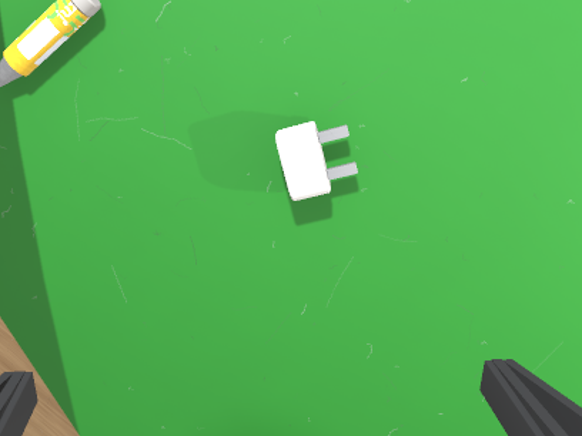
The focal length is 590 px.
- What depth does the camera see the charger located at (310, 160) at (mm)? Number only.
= 336
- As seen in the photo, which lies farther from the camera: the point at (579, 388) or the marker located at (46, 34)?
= point at (579, 388)
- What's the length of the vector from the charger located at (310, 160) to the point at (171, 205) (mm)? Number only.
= 99
